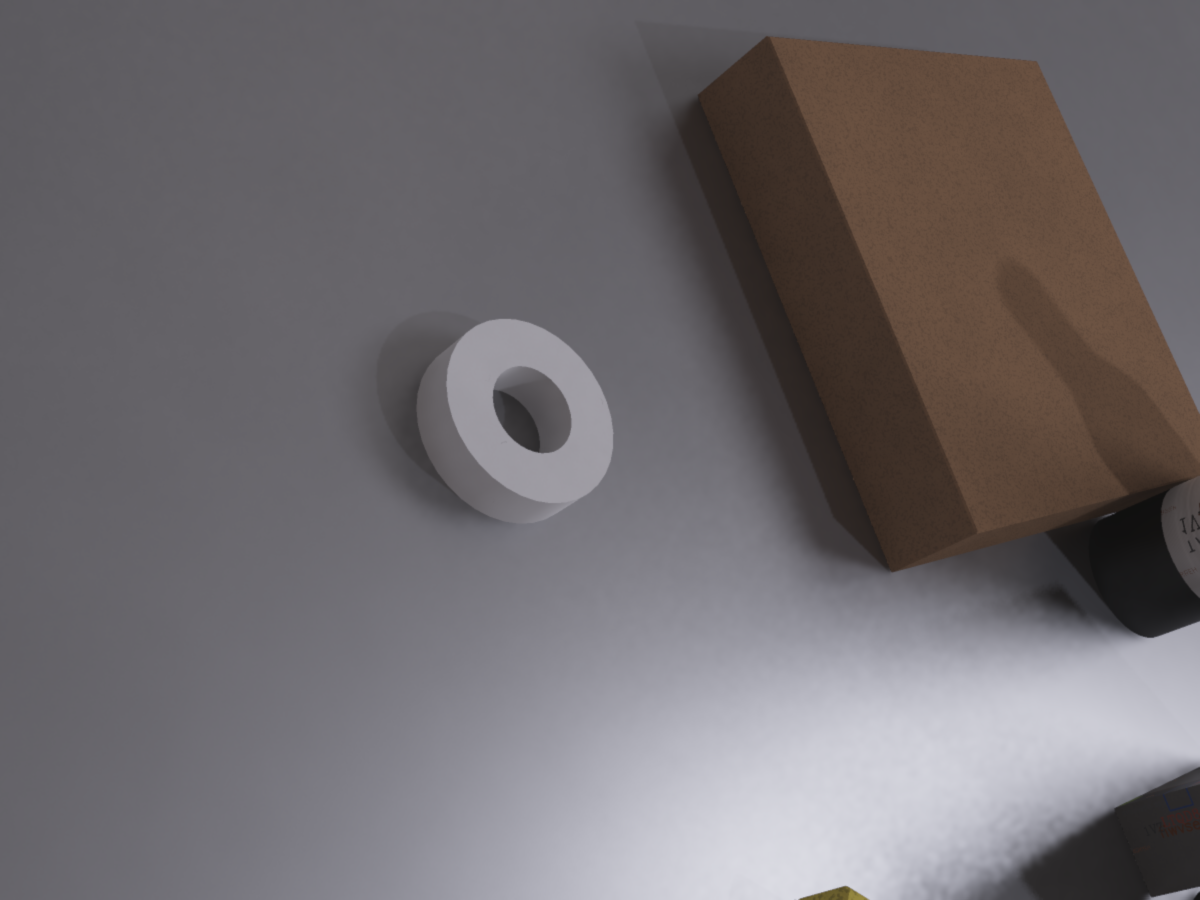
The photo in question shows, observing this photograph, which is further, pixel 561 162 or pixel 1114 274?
pixel 1114 274

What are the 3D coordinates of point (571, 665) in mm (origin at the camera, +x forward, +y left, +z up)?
(531, 9, -71)

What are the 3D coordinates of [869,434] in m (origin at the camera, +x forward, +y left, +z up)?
(0.649, -0.109, 0.006)

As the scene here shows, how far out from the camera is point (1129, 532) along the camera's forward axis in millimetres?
725

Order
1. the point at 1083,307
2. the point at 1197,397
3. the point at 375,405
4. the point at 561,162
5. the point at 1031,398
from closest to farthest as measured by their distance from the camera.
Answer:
the point at 375,405
the point at 561,162
the point at 1031,398
the point at 1083,307
the point at 1197,397

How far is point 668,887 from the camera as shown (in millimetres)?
519

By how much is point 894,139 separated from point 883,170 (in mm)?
23

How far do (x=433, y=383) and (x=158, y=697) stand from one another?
0.14 meters

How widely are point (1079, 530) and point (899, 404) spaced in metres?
0.16

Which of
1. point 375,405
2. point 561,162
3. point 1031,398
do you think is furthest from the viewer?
point 1031,398

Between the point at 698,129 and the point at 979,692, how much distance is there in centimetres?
26.3

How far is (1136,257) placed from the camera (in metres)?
0.88

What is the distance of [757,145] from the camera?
0.68 meters

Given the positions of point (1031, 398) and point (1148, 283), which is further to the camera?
point (1148, 283)

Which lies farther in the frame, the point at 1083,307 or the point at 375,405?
the point at 1083,307

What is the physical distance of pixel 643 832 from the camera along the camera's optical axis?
52.2 centimetres

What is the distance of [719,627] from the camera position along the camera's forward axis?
1.899ft

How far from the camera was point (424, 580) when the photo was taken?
0.51m

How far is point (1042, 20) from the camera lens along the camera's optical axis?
92.7cm

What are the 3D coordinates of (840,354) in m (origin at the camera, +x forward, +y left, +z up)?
(0.655, -0.098, 0.039)

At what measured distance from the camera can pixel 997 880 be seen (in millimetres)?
615

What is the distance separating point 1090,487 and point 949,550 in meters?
0.08

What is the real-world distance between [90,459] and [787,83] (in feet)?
1.11
